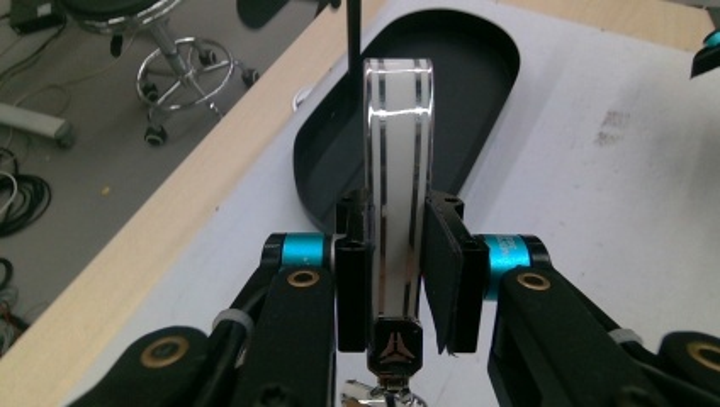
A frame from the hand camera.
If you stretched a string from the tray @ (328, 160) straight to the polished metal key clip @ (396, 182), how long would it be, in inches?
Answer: 10.6 in
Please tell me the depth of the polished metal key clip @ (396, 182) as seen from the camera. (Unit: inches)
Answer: 3.6 in
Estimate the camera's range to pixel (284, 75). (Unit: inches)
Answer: 17.6 in
